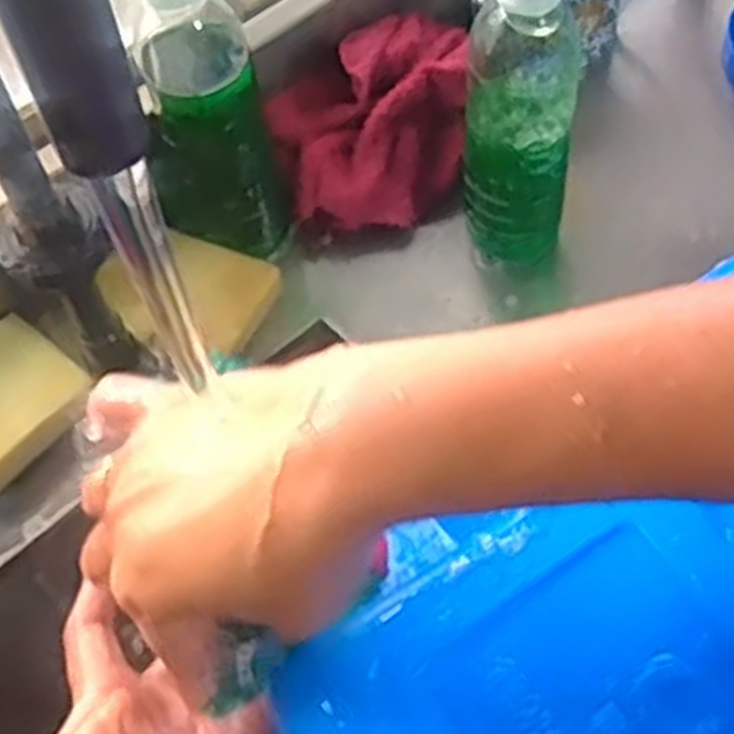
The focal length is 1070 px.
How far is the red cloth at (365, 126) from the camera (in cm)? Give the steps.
Edges: (378, 18), (378, 234)
Real size ≈ 13.8 cm
Size in the image = 234 − 18 = 216 px
Depth = focal length × real size ÷ size in the image = 1070 × 13.8 ÷ 216 = 68.4 cm
